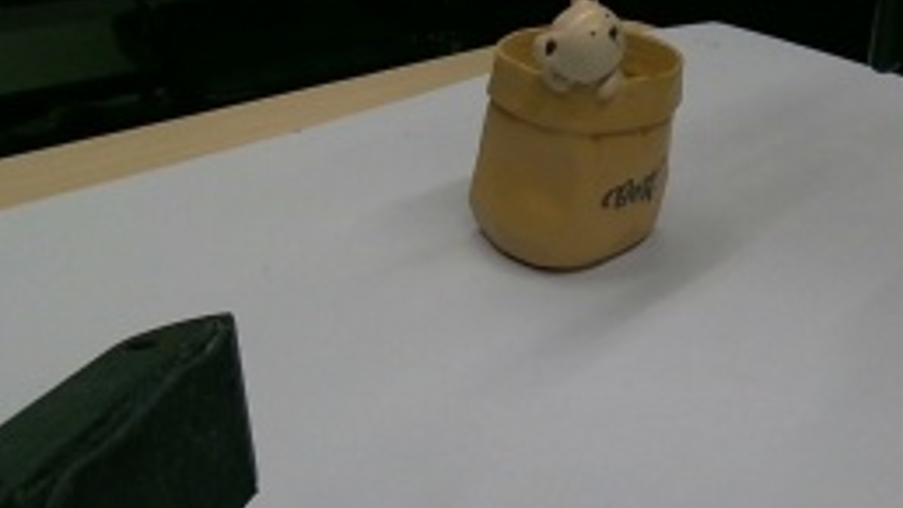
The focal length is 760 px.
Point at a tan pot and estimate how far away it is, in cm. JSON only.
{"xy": [579, 155], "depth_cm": 27.9}
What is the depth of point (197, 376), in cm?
8.2
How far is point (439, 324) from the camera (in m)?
0.275
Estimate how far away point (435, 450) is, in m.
0.224
